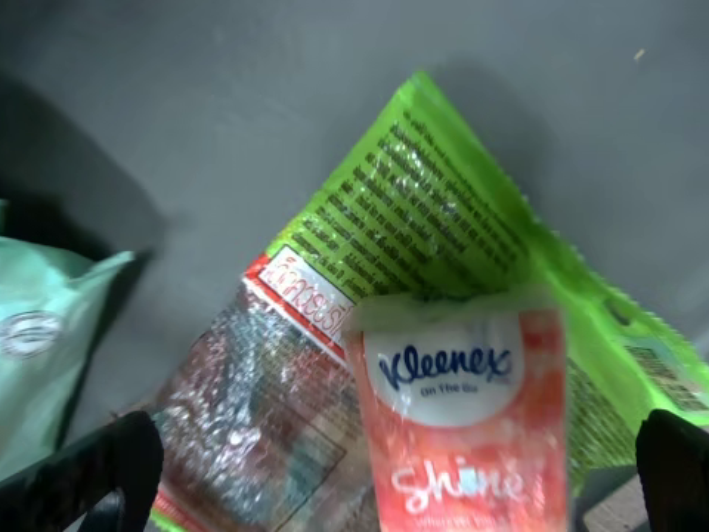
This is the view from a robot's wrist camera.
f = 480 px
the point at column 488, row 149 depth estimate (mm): 143
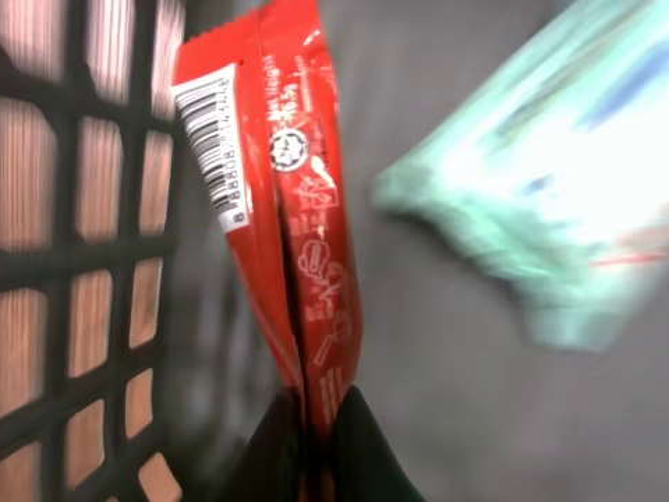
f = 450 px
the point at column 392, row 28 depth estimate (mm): 143
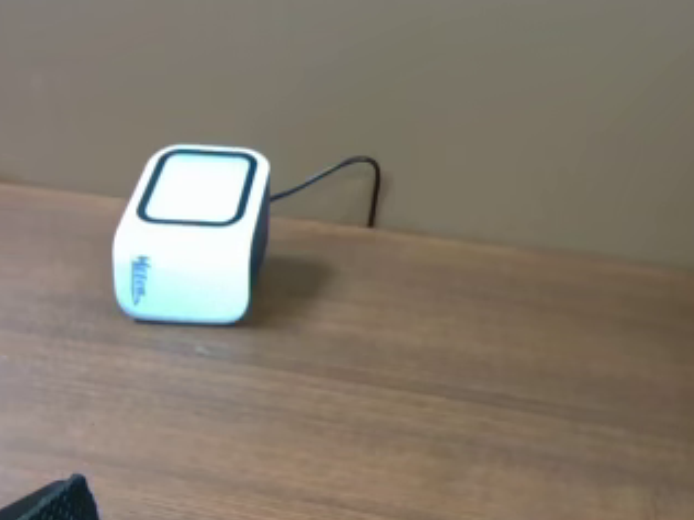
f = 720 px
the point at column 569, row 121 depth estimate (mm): 570
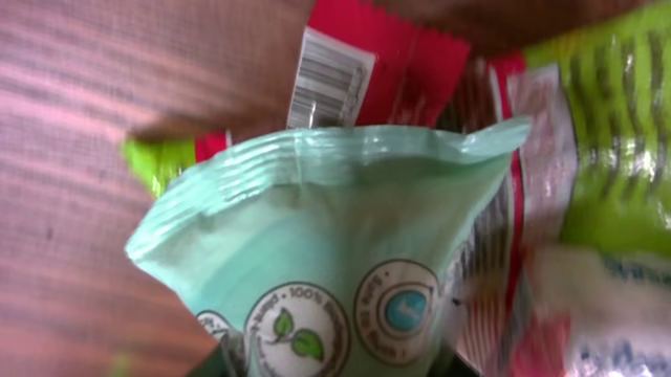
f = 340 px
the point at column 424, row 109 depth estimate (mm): 83
